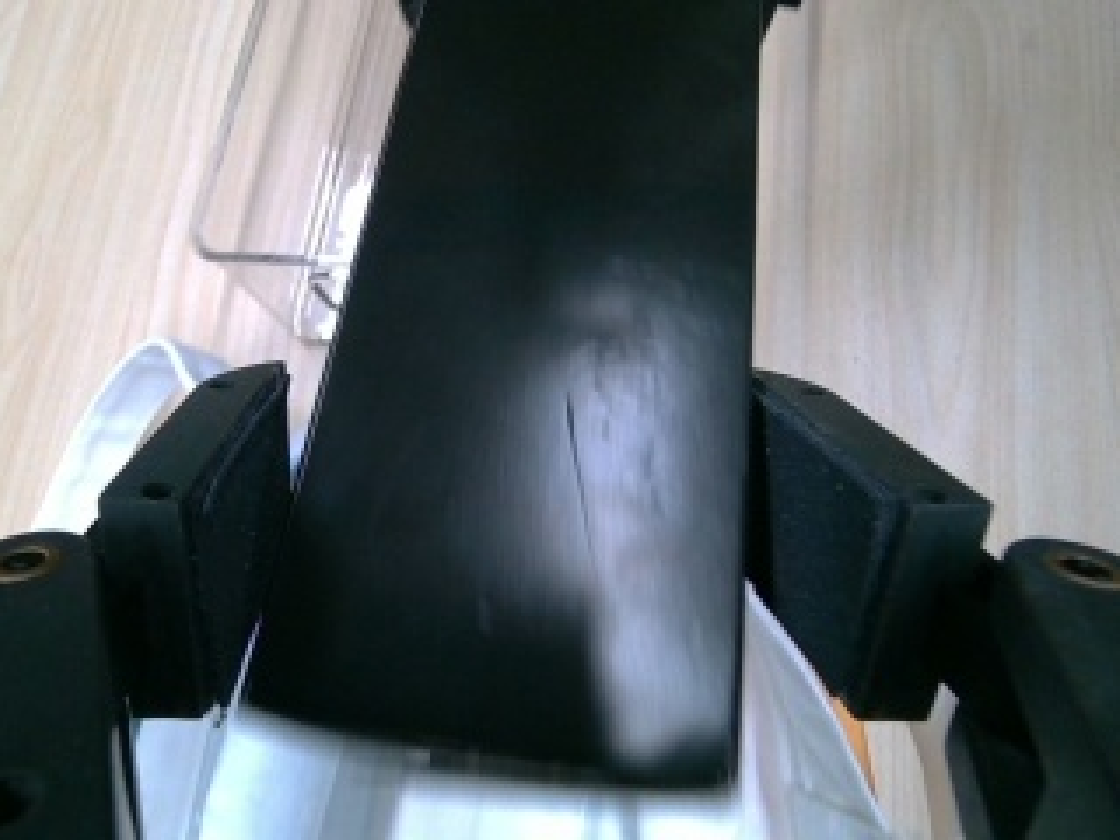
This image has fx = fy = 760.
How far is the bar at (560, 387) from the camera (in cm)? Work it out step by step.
True size ~ 5.1 cm
Opposite edges: (327, 377), (750, 396)
Size in pixels = sqrt((750 - 327)**2 + (396 - 377)**2) = 423 px
Depth = focal length * true size / size in pixels = 760 * 5.1 / 423 = 9.2 cm
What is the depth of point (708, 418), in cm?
9.0
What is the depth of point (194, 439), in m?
0.08
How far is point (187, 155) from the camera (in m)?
0.34
